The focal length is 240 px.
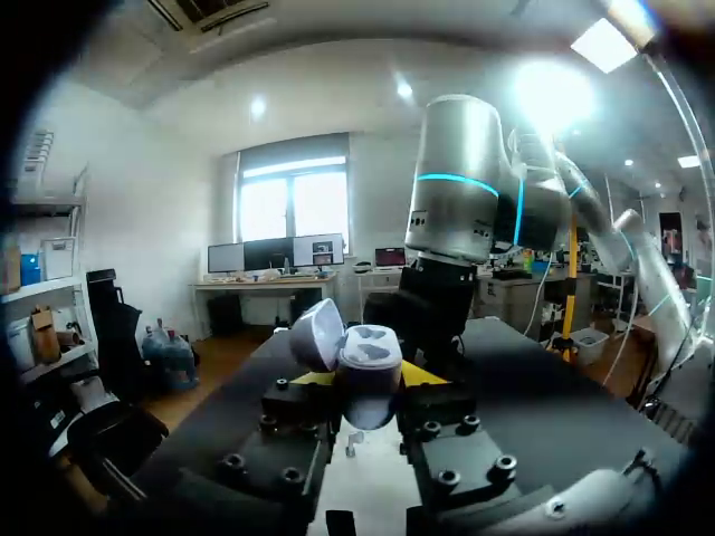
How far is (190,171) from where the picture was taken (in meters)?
2.12

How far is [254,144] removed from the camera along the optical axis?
2563mm

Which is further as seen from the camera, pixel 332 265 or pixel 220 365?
pixel 332 265

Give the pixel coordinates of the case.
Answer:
[366, 355]

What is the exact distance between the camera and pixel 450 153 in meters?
0.20

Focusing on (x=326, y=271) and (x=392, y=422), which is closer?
(x=392, y=422)

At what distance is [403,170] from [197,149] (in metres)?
2.79

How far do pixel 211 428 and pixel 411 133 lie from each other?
3302 millimetres

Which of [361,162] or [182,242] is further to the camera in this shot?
[361,162]

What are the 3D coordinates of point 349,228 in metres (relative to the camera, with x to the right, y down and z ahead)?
(-0.233, -0.552, 2.852)

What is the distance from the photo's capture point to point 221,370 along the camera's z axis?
169.7 cm

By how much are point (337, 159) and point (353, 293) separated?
1.72 metres

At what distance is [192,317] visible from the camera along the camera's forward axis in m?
2.23

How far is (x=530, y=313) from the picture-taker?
1.34m

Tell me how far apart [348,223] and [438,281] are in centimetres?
272.8

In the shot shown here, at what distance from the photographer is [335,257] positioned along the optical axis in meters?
2.52

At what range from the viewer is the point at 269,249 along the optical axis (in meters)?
2.53

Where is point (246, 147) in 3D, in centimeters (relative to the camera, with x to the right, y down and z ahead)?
(-168.1, -173.3, 259.8)
